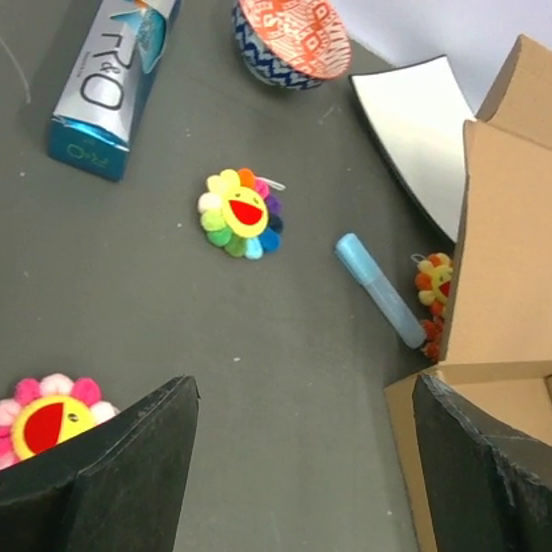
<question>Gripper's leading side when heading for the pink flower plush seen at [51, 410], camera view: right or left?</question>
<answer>Left</answer>
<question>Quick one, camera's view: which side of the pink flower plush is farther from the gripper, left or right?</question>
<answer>Left</answer>
